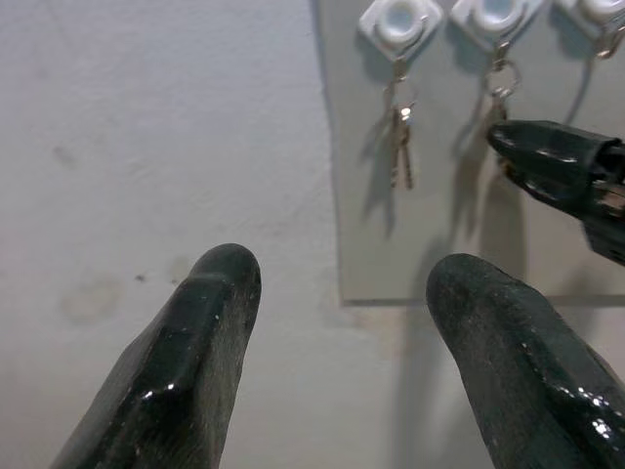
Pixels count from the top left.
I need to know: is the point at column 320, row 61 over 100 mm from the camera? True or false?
true
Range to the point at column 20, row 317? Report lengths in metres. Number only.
0.365
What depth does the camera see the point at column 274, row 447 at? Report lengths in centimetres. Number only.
37.1
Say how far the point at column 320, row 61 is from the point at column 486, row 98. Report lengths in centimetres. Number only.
11.1
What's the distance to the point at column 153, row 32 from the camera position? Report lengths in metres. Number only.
0.274
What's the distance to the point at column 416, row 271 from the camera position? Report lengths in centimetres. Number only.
30.1
